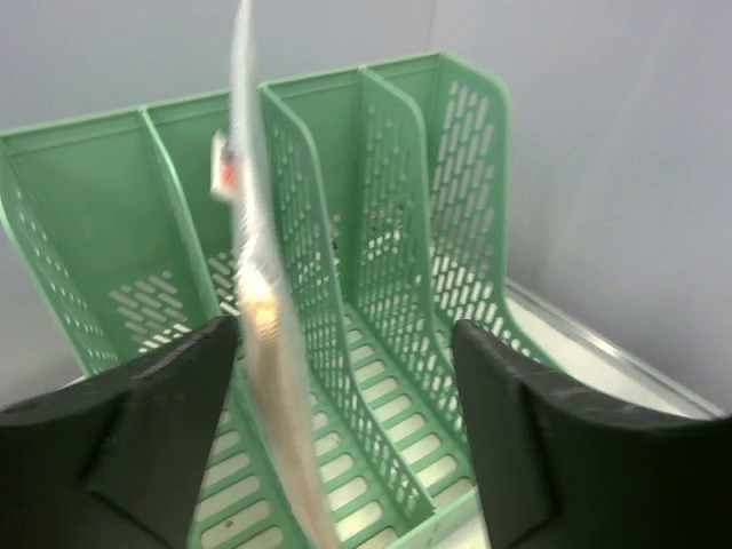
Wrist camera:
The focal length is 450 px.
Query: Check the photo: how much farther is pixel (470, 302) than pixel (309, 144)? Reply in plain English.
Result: Pixel (470, 302) is farther by 18.5 cm.
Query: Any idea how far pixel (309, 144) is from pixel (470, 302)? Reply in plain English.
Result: Around 25.3 cm, point to point.
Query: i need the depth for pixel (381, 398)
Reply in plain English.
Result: 44.0 cm, roughly.
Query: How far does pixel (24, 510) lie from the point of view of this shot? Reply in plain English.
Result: 6.1 cm.
